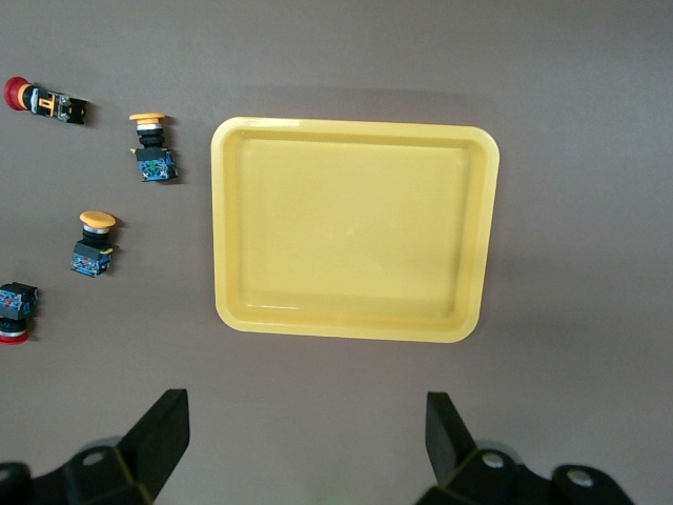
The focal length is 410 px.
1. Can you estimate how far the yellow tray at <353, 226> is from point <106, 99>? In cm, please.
The distance separating point <106, 99> and the yellow tray at <353, 226> is roughly 34.1 cm.
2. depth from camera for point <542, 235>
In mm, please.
From the lens, point <542, 235> is about 511 mm away.
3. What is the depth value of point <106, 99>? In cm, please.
Along the camera's viewing axis, point <106, 99> is 49.4 cm out.
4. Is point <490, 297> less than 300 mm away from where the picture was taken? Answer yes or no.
No.
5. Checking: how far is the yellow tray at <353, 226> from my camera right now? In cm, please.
The yellow tray at <353, 226> appears at a camera distance of 51.9 cm.
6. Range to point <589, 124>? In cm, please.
The camera is separated from point <589, 124> by 47.7 cm.
